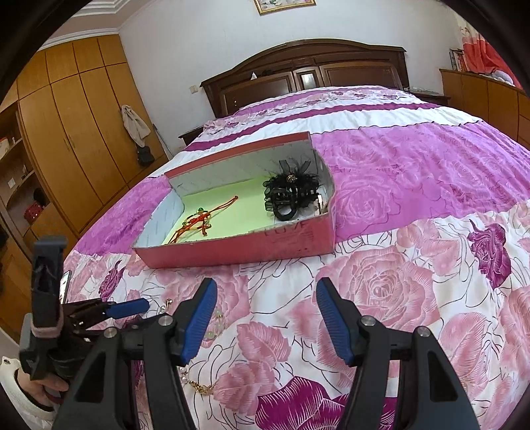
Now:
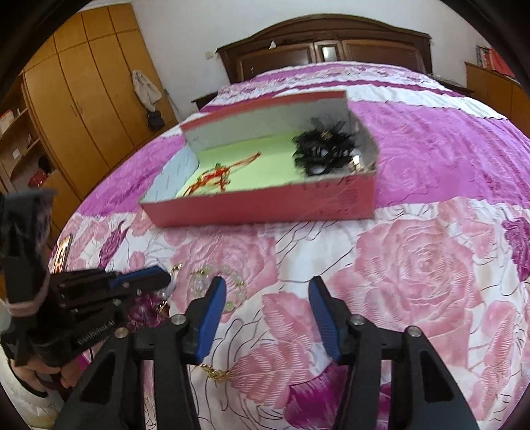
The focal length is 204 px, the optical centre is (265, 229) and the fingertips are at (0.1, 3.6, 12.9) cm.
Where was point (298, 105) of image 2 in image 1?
[267, 149]
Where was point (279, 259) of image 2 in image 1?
[250, 295]
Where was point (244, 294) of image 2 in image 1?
[222, 325]
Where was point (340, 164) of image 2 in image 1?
[305, 204]
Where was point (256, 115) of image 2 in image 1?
[231, 162]
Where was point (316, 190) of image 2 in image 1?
[277, 235]
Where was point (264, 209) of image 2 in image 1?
[237, 252]
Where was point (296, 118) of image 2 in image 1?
[267, 161]
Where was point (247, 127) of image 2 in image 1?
[224, 174]
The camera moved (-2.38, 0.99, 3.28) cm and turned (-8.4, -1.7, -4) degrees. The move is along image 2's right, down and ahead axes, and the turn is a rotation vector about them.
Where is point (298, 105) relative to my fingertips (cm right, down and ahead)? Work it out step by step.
In image 1: (267, 149)
Lens distortion: too large to triangulate
Depth by eye ~ 23.8 cm
Right of the camera ~ 4.5 cm
Down from the camera ~ -17.1 cm
Offset = (right, down, depth) - fingertips = (4.5, -17.1, 23.8) - (0.1, 3.6, 12.9) = (4.4, -20.7, 10.9) cm
Is that point where the fingertips would close? no
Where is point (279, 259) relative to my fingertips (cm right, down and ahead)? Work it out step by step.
In image 1: (250, 295)
Lens distortion: small
Corrected for the turn = (250, 295) rotated by (8.4, 1.7, 4) degrees = (253, 262)
Parallax in x = 253 - 279 = -26 px
Pixels from centre = 253 - 265 = -12 px
Depth = (focal length * move right - pixels from centre * move ahead) / parallax = (204 * (-2.38) - (-12) * 3.28) / (-26) = (-485.52 - (-39.36)) / (-26) = -446.16 / (-26) = 17.2 cm
Right of the camera = (x - centre x) * depth / focal length = (279 - 265) * 17.2 / 204 = 1.2 cm
Down from the camera = (y - centre y) * depth / focal length = (259 - 229) * 17.2 / 204 = 2.5 cm
Offset = (right, down, depth) - fingertips = (1.2, 2.5, 17.2) - (0.1, 3.6, 12.9) = (1.1, -1.1, 4.3) cm
Is that point where the fingertips would close? no
